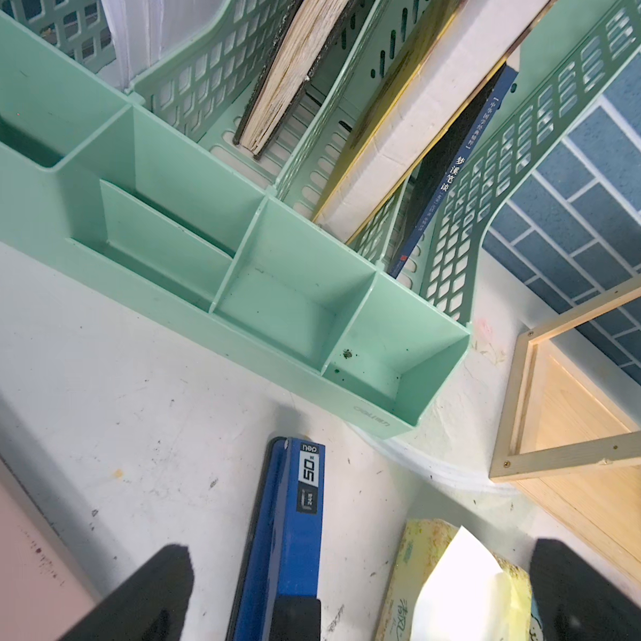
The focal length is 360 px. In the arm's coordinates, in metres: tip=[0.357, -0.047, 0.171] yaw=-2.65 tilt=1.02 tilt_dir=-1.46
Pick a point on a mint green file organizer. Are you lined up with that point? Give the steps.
Mint green file organizer: at (120, 192)
Where the gripper would land if lowered vertically: (228, 536)
Error right in the image ≈ -0.095 m
Error up in the image ≈ 0.163 m
Image right, in the arm's axes = (cos(yaw), sin(yaw)) = (cos(-2.65), sin(-2.65)) = (-0.882, -0.472)
Image up, in the arm's axes = (-sin(yaw), cos(yaw)) = (0.472, -0.882)
Move = error right · image right + error up · image up = -0.095 · (-0.882, -0.472) + 0.163 · (0.472, -0.882) = (0.161, -0.099) m
Goal = tip + move = (0.357, -0.047) + (0.161, -0.099) = (0.518, -0.146) m
Length of the move = √(0.161² + (-0.099)²) = 0.189 m
Lined up (within 0.02 m)? 0.189 ≥ 0.02, so no
